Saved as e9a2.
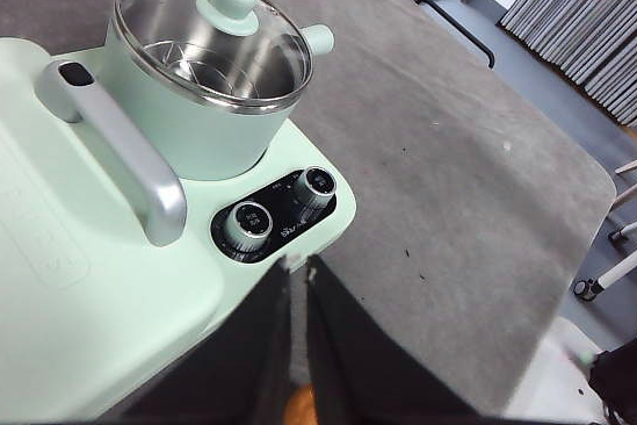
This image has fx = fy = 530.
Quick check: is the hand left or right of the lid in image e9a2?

right

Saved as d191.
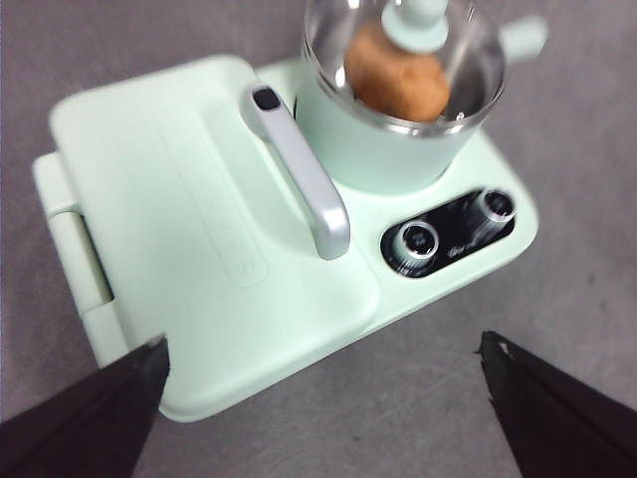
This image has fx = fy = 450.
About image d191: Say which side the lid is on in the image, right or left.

right

